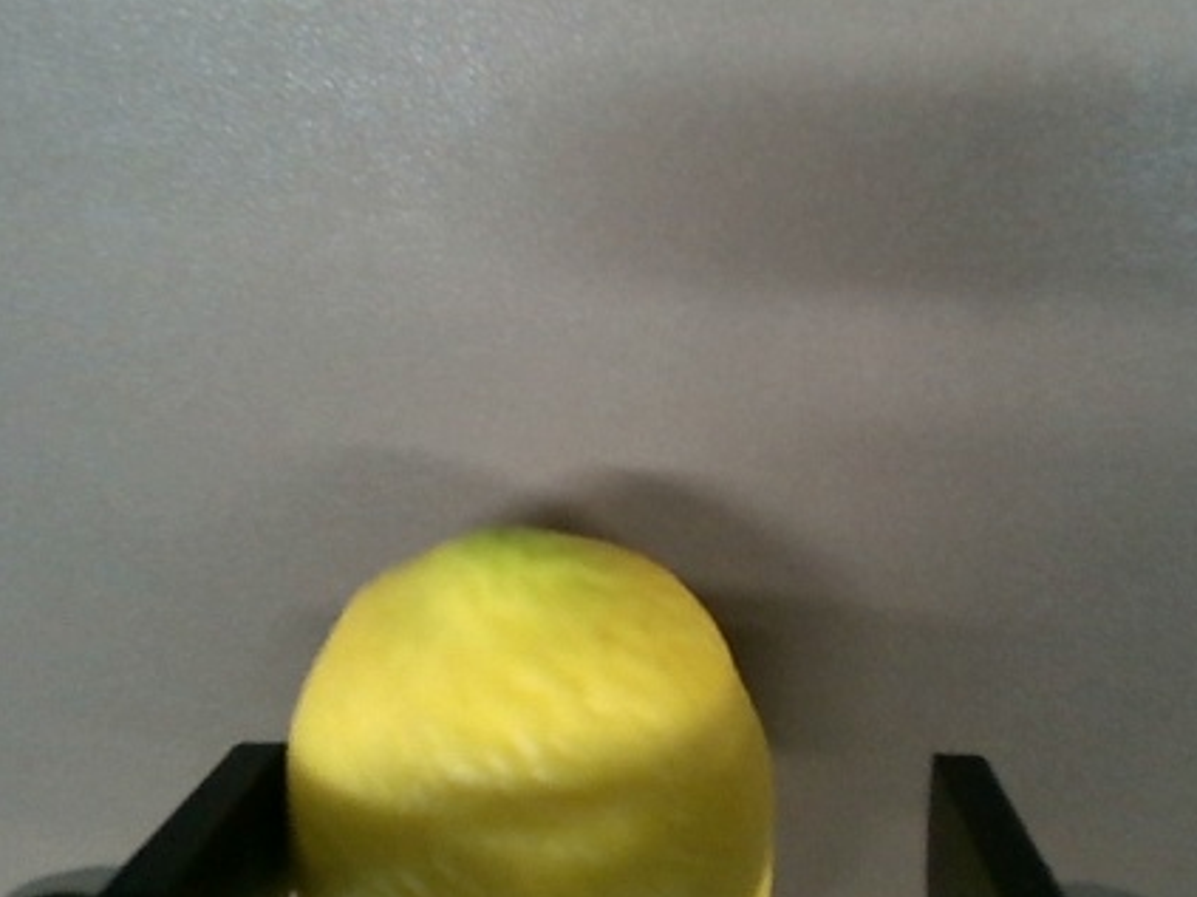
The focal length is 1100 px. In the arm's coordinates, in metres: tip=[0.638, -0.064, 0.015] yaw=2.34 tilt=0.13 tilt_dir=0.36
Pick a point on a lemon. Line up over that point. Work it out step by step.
Lemon: at (533, 776)
Spot straight below the gripper: (613, 808)
Error right in the image ≈ -0.003 m
Error up in the image ≈ 0.028 m
Image right, in the arm's axes = (cos(yaw), sin(yaw)) = (cos(2.34), sin(2.34)) = (-0.696, 0.718)
Image up, in the arm's axes = (-sin(yaw), cos(yaw)) = (-0.718, -0.696)
Move = error right × image right + error up × image up = -0.003 × (-0.696, 0.718) + 0.028 × (-0.718, -0.696) = (-0.018, -0.022) m
New position = tip + move = (0.638, -0.064) + (-0.018, -0.022) = (0.620, -0.086) m
Distance to move = √((-0.018)² + (-0.022)²) = 0.028 m
Lined up before the move (within 0.02 m)? 0.028 ≥ 0.02, so no
